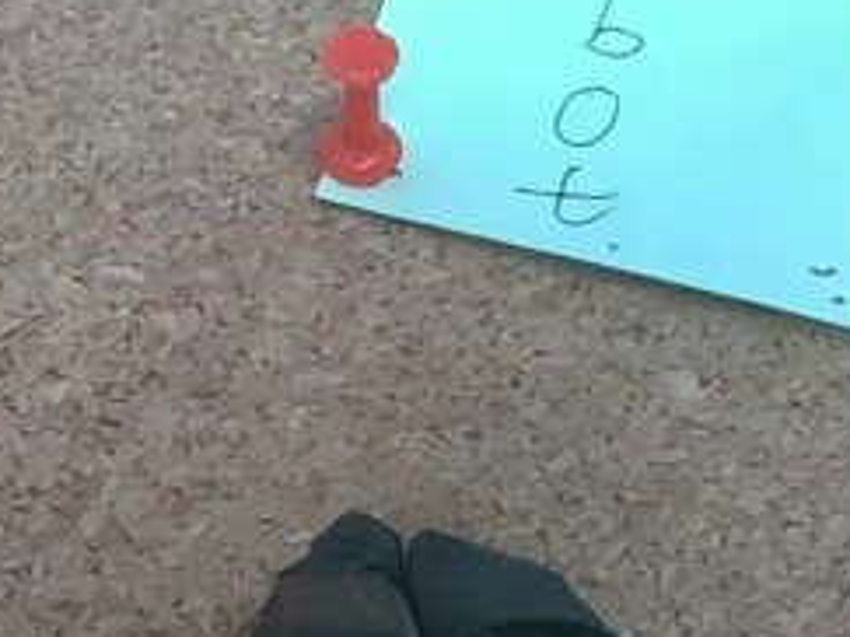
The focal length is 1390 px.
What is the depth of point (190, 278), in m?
0.121
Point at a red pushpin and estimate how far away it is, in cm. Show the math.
Position in the image: (362, 103)
Opposite edges: (360, 22), (360, 187)
Span in the image = 187 - 22 = 165 px
True span ~ 1.5 cm
Distance = focal length * true span / span in the image = 1390 * 1.5 / 165 = 12.6 cm
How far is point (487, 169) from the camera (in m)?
0.130
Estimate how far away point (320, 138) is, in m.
0.130
